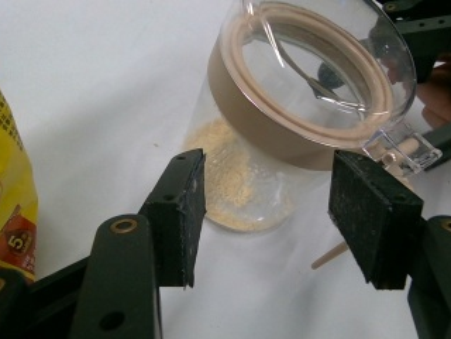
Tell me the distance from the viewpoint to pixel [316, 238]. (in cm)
19 cm.
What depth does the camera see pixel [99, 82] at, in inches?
8 in.
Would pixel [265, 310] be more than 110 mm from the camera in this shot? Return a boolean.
True
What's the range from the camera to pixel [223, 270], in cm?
17 cm.
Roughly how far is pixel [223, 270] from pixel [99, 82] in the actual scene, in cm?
14 cm.
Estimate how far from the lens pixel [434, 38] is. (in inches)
7 in.
